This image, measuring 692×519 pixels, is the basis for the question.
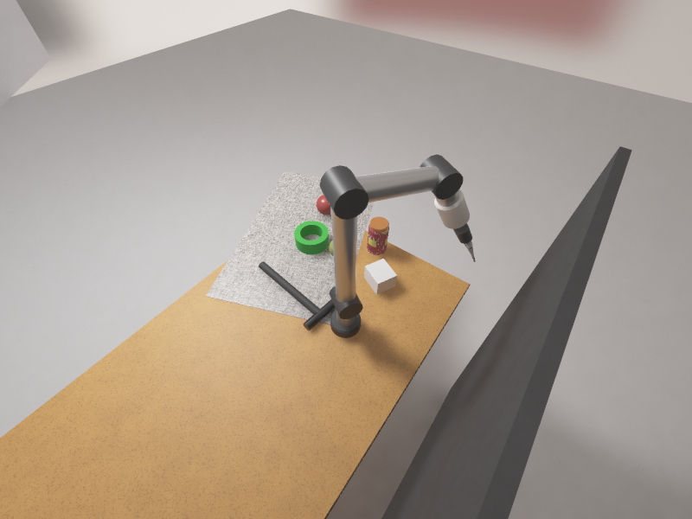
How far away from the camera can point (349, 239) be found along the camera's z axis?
0.653 meters

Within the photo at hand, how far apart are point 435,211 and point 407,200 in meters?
0.221

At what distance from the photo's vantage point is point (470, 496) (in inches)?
12.19

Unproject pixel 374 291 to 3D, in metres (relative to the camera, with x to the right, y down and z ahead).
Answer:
(0.089, 0.097, 1.030)

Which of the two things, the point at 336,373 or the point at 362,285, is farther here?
the point at 362,285

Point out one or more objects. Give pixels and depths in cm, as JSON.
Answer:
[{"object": "hammer", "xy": [299, 297], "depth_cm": 99.0}, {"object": "jar", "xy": [378, 235], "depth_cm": 105.7}, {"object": "box", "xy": [380, 276], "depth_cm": 100.5}]

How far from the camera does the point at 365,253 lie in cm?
114.1

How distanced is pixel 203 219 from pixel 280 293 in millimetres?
1566

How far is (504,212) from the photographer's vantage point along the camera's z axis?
240.0cm

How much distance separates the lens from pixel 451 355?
169.4cm

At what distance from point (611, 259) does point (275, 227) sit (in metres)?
2.146

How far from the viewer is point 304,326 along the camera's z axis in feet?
3.103

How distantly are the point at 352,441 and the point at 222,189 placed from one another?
2220mm

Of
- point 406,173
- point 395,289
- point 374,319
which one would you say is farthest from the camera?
point 395,289

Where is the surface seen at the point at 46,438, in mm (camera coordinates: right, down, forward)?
(-685, 410, 765)

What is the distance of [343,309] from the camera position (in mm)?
819

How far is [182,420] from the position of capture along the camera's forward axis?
0.792m

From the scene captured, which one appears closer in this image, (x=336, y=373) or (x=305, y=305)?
(x=336, y=373)
